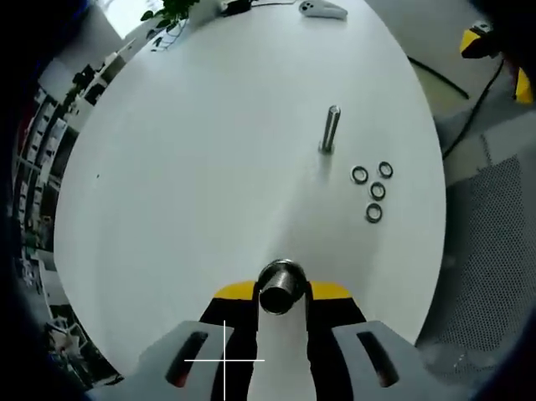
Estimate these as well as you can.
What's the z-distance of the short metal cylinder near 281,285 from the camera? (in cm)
9.5 centimeters
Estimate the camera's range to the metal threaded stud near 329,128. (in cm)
13.4 centimeters
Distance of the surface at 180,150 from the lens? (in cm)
19.5 centimeters
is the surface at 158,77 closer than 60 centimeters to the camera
yes
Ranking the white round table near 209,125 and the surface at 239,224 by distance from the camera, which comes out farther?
the white round table near 209,125
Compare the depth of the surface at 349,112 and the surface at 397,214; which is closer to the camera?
the surface at 397,214
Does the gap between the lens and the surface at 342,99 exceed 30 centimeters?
no
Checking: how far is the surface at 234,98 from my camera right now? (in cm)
20.4 centimeters
